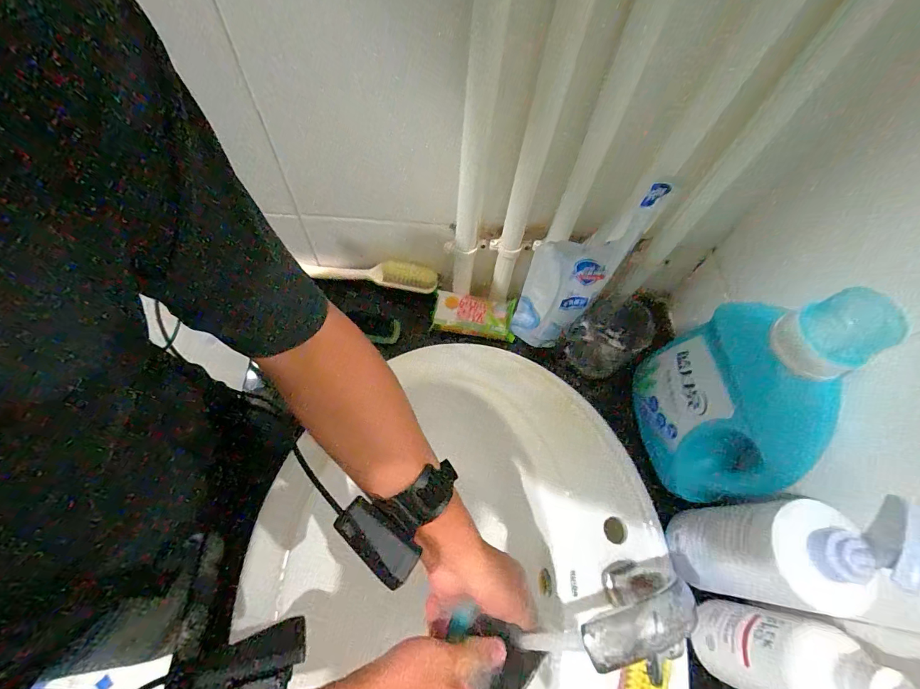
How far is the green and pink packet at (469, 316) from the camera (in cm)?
55.2
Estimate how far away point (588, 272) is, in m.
0.437
